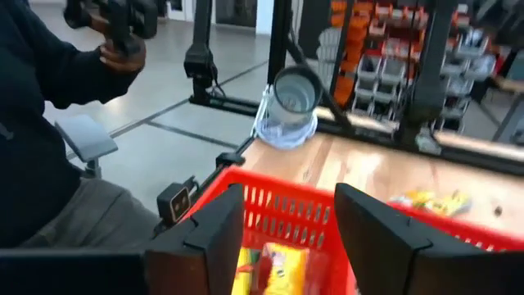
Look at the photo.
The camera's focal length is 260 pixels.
The forward distance from the fingertips along the gripper's pointing direction to the yellow packet at (286, 281) is 4.0 cm.
In the gripper frame, the vertical correction needed to align with the yellow packet at (286, 281) is 9.3 cm down.
